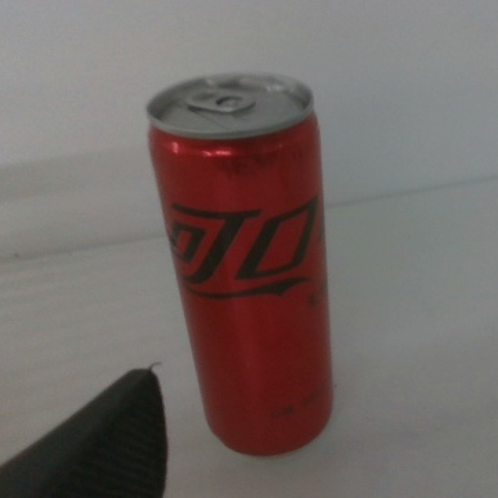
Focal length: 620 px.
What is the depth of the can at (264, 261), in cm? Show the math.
Actual size ≈ 5.2 cm
Opposite edges: (176, 273), (325, 254)
Size in the image = √((325 − 176)² + (273 − 254)²) = 150 px
Depth = focal length × actual size / size in the image = 620 × 5.2 / 150 = 21.5 cm
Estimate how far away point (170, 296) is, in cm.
36.4
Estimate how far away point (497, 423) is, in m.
0.276
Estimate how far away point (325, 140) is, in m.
0.433
